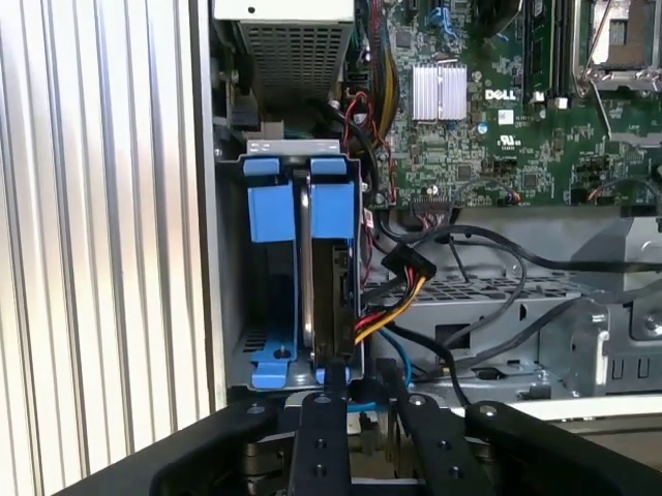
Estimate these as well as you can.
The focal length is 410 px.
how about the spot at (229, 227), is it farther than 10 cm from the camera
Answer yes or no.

Yes.

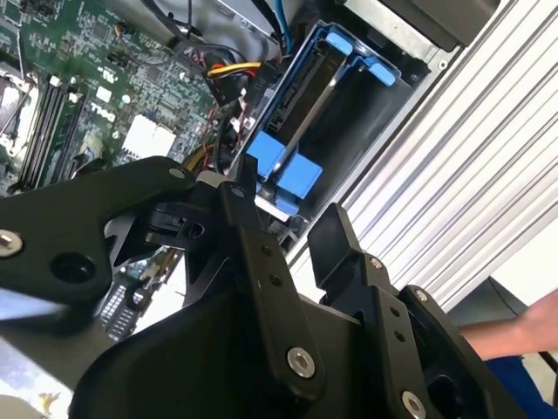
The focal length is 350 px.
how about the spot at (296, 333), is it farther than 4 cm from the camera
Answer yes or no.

Yes.

